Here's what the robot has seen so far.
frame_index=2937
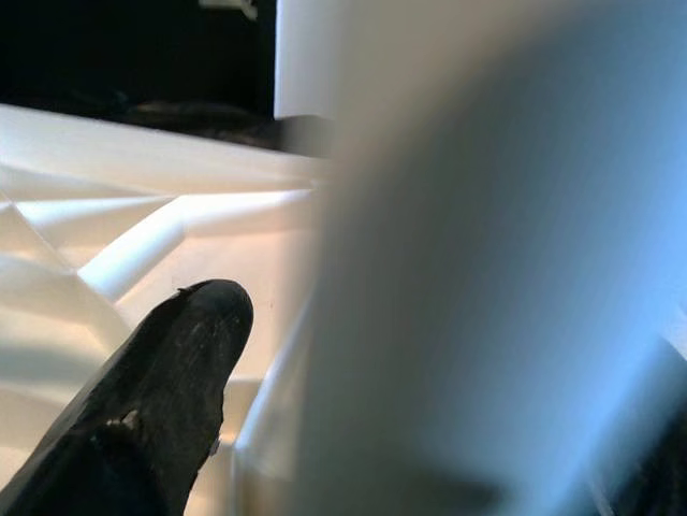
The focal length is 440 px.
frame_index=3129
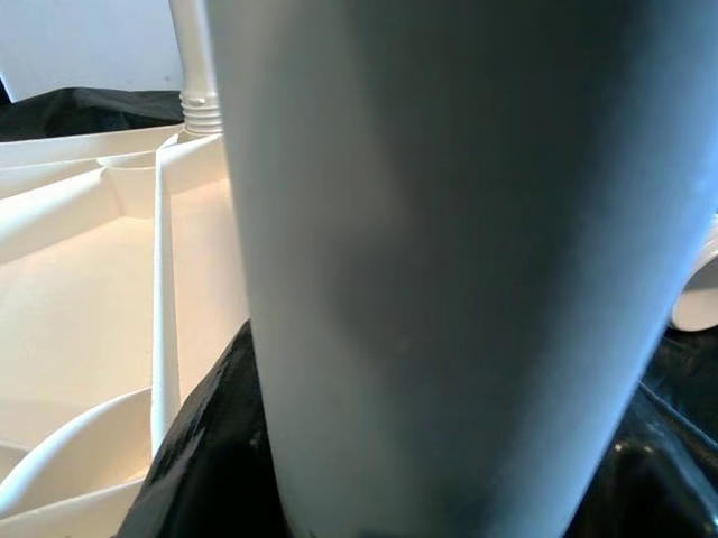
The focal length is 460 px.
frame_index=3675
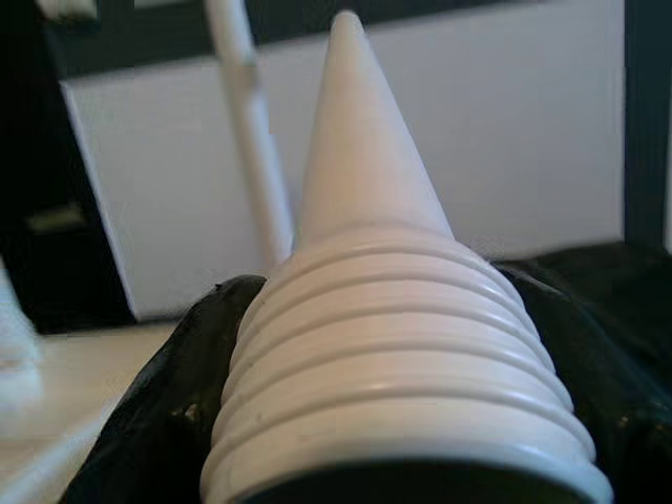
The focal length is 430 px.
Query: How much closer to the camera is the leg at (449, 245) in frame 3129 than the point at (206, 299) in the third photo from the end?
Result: 1.1 inches
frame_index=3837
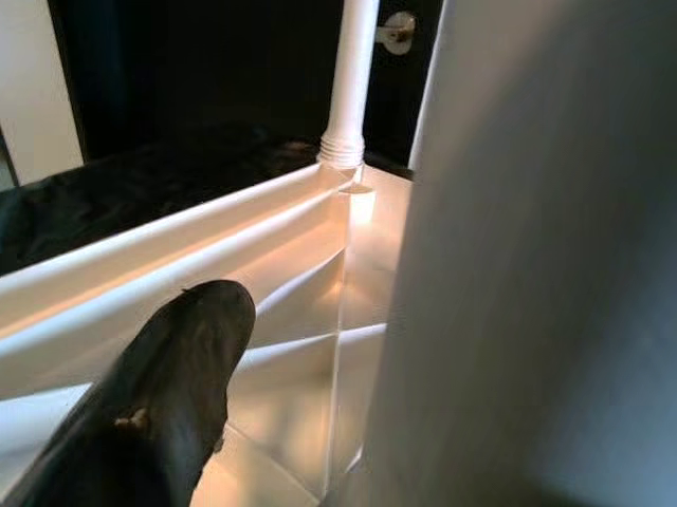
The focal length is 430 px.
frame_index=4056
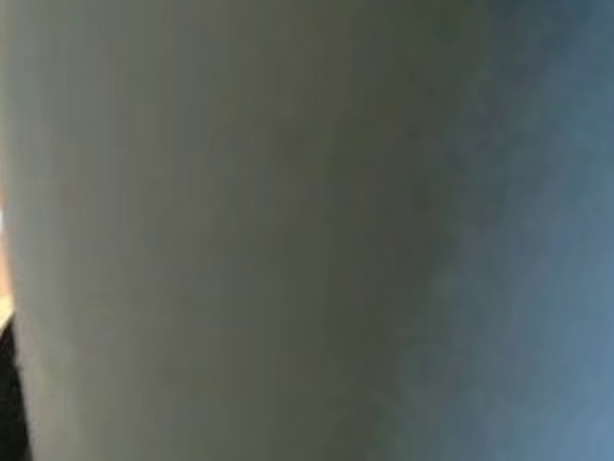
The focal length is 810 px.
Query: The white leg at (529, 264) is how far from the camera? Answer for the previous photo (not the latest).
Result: approx. 2.9 inches
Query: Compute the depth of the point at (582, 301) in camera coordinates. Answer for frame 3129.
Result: approx. 1.9 inches
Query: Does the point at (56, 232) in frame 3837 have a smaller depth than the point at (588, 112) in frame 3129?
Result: no
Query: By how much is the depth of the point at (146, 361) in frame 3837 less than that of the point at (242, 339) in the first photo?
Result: 1.0 inches
